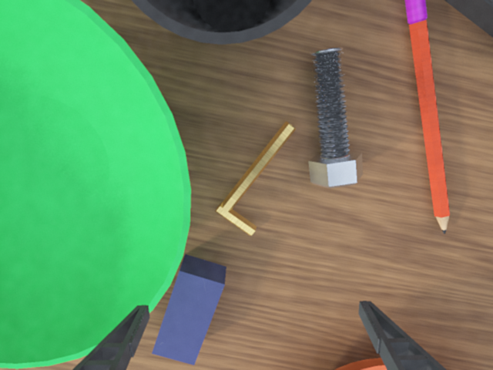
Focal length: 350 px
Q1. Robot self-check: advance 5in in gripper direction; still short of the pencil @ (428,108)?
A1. No.

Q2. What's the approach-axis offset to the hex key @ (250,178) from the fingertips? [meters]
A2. Around 0.067m forward.

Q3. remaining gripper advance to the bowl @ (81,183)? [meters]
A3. Around 0.068m forward.

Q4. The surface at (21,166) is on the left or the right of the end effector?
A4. Left, I think.

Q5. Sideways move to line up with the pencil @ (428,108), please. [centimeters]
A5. Probably 9.3cm to the right.

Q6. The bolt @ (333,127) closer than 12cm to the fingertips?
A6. Yes.

